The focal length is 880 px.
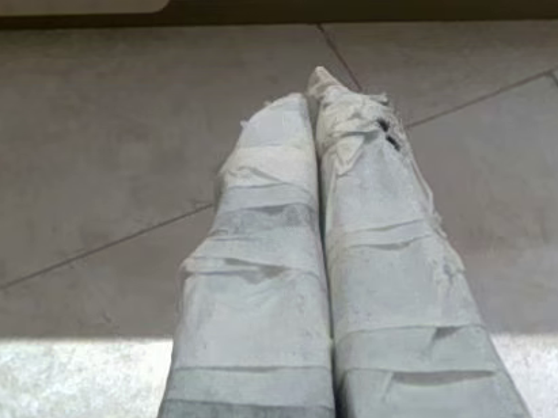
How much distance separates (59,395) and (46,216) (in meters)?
0.17

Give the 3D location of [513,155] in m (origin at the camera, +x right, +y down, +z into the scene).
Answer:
(0.222, -0.051, 0.832)

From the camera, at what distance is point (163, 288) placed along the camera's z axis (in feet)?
2.50

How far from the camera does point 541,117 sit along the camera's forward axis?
0.85 metres

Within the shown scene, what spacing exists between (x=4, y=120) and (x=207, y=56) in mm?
213

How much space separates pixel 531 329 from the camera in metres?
0.75

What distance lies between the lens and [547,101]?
2.830 feet

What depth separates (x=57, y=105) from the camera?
33.71 inches

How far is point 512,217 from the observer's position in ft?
2.62

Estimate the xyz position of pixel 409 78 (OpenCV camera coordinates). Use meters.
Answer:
(0.130, -0.132, 0.875)

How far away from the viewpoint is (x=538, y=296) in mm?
761

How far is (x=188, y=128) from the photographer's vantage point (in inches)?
33.16

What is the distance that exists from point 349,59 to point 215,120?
0.514 ft

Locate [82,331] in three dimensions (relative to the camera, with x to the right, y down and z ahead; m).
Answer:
(-0.169, 0.105, 0.738)

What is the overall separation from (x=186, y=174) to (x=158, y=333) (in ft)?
0.52

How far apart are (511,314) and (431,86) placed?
0.811ft

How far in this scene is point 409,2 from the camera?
88.1 centimetres

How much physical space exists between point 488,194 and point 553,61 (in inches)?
7.06
